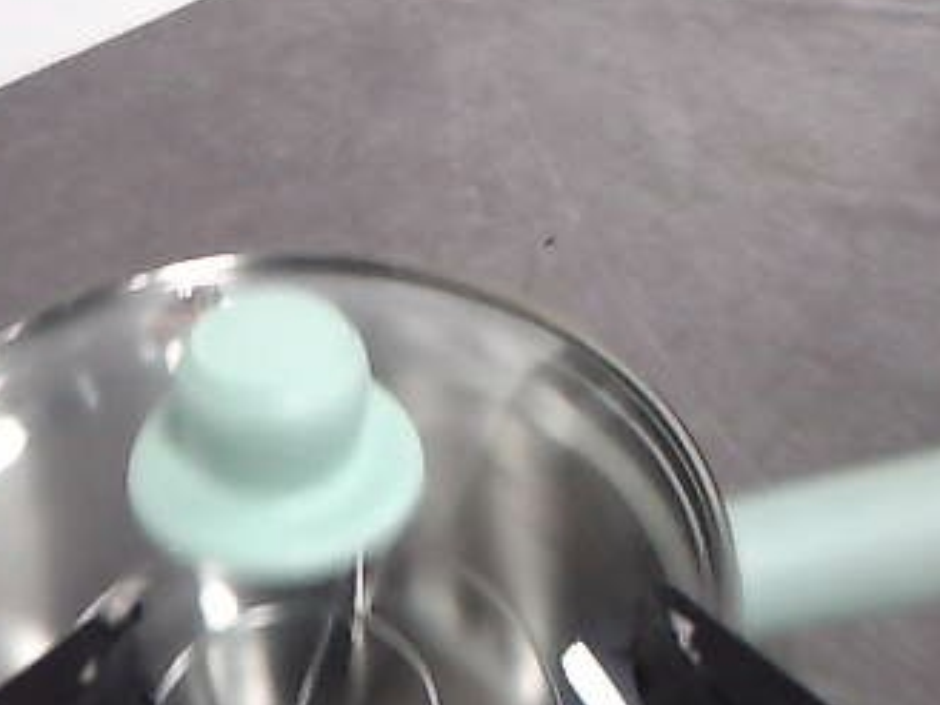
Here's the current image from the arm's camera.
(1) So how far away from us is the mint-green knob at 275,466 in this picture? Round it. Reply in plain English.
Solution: The mint-green knob at 275,466 lies at roughly 20 centimeters from the camera.
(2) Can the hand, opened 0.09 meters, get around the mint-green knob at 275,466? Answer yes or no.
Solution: yes
